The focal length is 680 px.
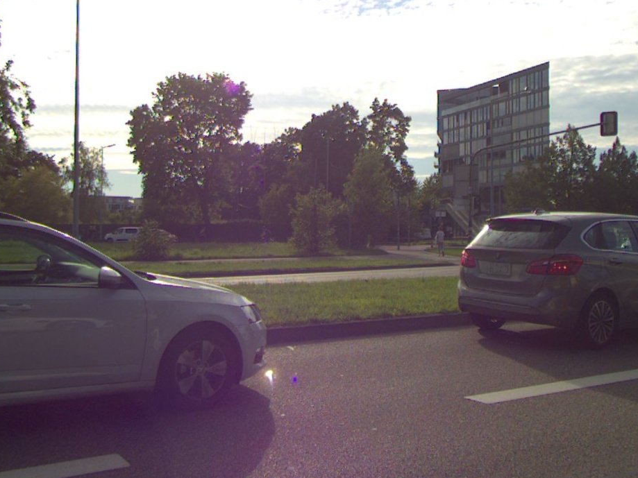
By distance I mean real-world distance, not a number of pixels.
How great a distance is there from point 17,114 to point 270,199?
54.9 m

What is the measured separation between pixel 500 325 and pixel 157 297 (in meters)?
5.69

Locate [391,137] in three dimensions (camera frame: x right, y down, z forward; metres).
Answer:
(7.97, -10.85, 76.26)

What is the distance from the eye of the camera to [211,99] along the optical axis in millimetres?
77277

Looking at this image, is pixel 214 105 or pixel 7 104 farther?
pixel 214 105

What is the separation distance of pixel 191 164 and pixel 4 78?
57996mm

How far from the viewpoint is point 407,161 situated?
74477 millimetres

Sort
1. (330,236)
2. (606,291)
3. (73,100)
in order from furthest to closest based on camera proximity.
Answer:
(330,236)
(73,100)
(606,291)

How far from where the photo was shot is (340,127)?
76.8 meters

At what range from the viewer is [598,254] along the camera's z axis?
27.5ft

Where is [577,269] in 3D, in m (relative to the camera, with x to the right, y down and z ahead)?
(2.96, 0.33, 8.14)

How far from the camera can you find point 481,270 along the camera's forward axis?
28.0ft

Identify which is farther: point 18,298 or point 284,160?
point 284,160

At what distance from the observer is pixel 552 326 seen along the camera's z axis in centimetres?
935

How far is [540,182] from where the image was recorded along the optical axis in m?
81.3

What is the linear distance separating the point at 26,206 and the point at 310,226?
5127cm

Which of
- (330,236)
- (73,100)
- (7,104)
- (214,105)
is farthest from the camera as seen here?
(214,105)

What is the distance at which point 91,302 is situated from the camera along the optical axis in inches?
186

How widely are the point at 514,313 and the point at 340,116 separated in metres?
70.8

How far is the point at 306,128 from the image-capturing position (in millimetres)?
79284

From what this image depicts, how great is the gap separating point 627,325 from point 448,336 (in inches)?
108

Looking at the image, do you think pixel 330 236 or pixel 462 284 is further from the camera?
pixel 330 236

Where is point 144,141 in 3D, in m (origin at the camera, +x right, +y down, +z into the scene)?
(-20.11, -10.73, 77.12)
